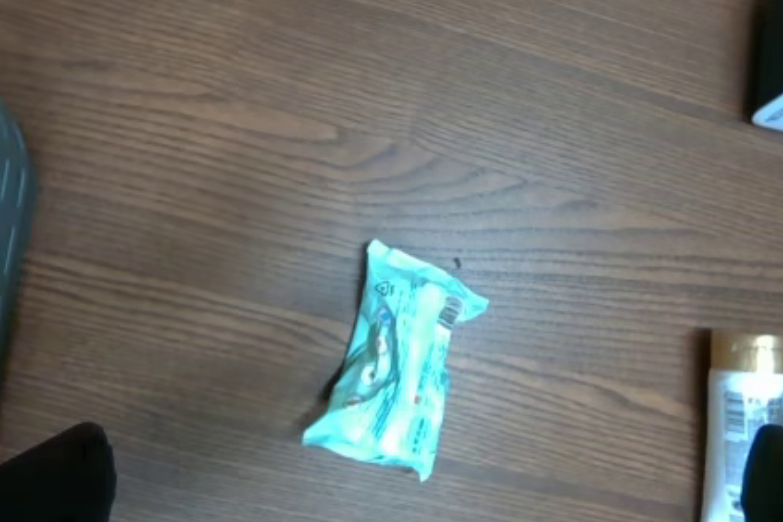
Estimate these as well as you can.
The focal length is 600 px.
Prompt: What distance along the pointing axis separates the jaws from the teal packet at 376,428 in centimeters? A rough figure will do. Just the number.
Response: 20

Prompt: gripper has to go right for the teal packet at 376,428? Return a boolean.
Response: False

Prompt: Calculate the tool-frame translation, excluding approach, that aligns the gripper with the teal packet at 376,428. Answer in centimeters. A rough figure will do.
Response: 3 to the left / 18 down

